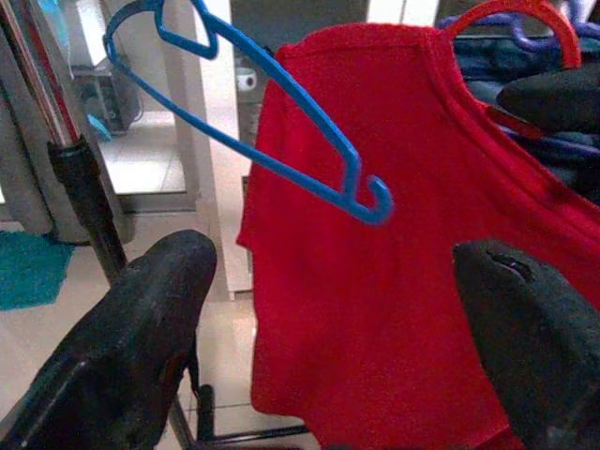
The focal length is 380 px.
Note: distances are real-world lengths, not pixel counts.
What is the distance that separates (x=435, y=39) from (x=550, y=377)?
0.20 metres

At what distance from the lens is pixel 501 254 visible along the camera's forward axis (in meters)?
0.08

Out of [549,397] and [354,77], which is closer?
[549,397]

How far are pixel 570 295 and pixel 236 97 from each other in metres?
0.76

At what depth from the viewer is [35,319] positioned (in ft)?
3.03

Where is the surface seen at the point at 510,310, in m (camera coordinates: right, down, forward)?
(0.041, 0.017, 0.074)

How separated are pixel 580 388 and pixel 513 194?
0.17m

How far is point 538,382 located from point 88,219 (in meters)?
0.43

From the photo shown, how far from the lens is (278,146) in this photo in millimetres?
299

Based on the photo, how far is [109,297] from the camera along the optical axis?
0.07 meters

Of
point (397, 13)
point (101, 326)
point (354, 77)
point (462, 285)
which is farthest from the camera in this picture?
point (397, 13)

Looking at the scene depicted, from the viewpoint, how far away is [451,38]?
206 mm

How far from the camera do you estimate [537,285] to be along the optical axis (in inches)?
2.83

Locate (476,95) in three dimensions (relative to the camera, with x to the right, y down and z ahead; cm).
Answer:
(10.4, -7.8, 22.8)

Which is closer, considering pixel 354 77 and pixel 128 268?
pixel 128 268

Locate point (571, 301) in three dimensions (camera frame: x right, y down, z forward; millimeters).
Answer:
(48, 13, 67)

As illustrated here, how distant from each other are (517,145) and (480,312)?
0.15 metres

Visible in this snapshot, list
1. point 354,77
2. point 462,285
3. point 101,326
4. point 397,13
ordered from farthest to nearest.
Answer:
point 397,13 > point 354,77 > point 462,285 > point 101,326

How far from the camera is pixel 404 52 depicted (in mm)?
229

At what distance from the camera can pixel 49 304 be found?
95.6 centimetres

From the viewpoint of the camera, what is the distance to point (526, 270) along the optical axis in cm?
7.7

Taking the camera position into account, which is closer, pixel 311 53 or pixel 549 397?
pixel 549 397
